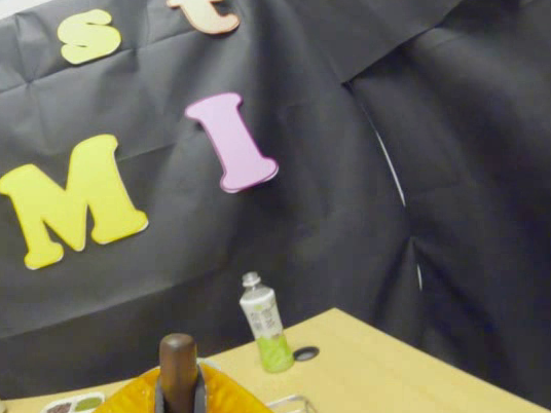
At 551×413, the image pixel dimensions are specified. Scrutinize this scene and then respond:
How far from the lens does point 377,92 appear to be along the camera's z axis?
938 mm

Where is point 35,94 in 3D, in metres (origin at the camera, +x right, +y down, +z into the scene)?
(-0.639, -0.396, 0.705)

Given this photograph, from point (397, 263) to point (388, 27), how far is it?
79.3 centimetres

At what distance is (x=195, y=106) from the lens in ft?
2.86

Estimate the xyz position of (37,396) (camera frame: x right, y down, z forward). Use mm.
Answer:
(-593, 584, 564)

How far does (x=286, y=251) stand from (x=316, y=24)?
0.89 metres

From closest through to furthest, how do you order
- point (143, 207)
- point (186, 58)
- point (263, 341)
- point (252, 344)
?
point (263, 341) < point (252, 344) < point (143, 207) < point (186, 58)

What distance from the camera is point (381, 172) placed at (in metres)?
1.01

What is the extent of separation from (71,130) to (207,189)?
41.2 centimetres

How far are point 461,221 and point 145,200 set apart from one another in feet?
2.80

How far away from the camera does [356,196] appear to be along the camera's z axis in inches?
37.92

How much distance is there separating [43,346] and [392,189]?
3.689ft

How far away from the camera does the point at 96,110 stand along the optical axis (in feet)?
2.54

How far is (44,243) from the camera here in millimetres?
670

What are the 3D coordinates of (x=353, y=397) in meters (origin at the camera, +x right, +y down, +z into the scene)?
(0.135, 0.302, 0.395)

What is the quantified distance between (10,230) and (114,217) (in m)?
0.29

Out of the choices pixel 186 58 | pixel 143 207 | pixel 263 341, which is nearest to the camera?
pixel 263 341

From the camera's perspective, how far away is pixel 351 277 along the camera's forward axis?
92.8cm

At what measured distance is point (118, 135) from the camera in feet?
2.59

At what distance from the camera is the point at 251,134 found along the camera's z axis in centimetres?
91.4

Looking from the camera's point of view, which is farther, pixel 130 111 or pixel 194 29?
pixel 194 29

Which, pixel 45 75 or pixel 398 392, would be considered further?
pixel 45 75
